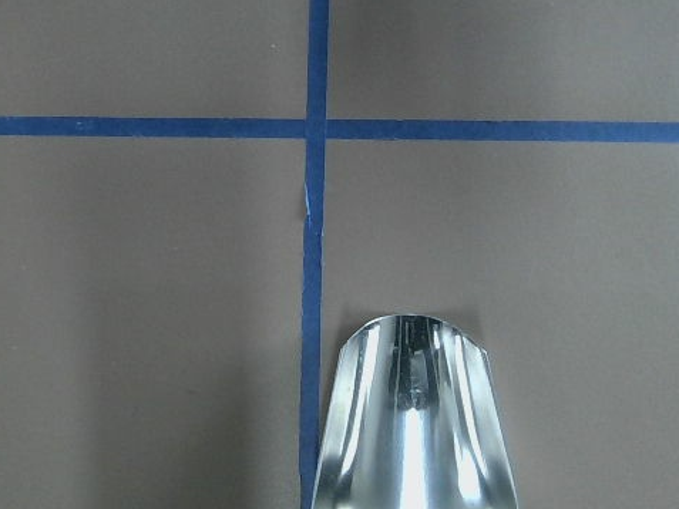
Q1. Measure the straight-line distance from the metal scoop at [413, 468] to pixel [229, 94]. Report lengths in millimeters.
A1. 206 millimeters

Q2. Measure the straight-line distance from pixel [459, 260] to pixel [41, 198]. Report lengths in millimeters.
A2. 219 millimeters

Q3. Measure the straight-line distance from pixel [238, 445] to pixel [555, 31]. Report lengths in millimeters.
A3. 265 millimeters

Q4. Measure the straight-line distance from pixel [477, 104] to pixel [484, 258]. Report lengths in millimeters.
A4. 77 millimeters

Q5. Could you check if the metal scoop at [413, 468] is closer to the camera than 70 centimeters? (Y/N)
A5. Y

